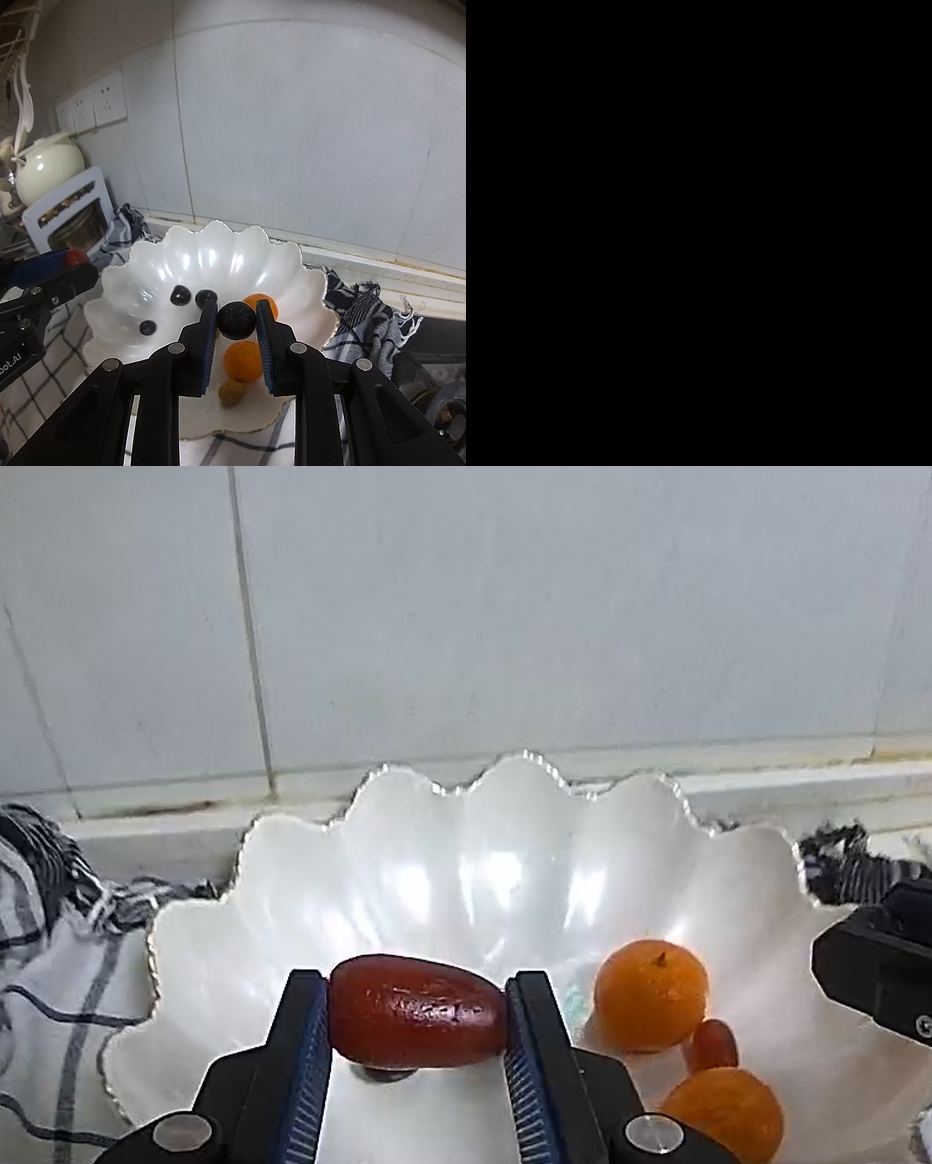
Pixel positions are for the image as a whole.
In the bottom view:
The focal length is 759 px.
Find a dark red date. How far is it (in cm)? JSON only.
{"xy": [416, 1010], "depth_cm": 11.5}
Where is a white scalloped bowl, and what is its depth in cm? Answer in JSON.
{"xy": [487, 850], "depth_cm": 34.3}
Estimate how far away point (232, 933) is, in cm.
28.2
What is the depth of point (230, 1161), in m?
0.075
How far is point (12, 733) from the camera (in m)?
0.330
